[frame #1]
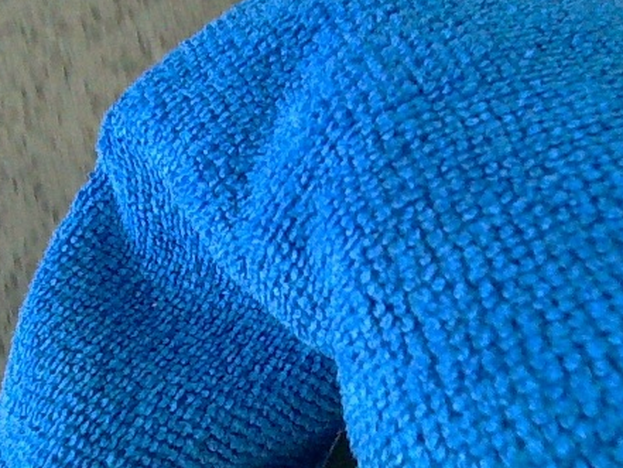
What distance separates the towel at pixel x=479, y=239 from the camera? 5.8 cm
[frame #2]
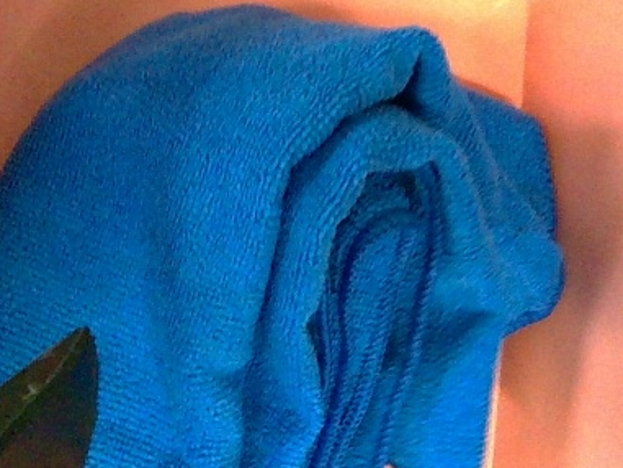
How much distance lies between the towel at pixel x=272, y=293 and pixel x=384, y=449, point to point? 6.8 cm
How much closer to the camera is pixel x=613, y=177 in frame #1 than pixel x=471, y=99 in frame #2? 18.0 cm
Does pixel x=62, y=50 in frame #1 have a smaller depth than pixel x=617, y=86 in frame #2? Yep
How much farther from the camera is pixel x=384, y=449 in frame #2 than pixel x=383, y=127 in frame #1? 14.0 cm
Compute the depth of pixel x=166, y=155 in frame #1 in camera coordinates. 7.9 cm
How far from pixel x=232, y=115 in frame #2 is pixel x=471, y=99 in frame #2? 10.6 cm
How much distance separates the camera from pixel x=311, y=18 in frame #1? 7.3 cm
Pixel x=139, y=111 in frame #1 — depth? 8.3 cm
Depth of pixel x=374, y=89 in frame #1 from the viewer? 6.4 cm
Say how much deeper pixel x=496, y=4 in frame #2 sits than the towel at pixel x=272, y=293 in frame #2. 9.7 cm
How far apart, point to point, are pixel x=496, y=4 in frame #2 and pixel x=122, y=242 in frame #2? 18.6 cm
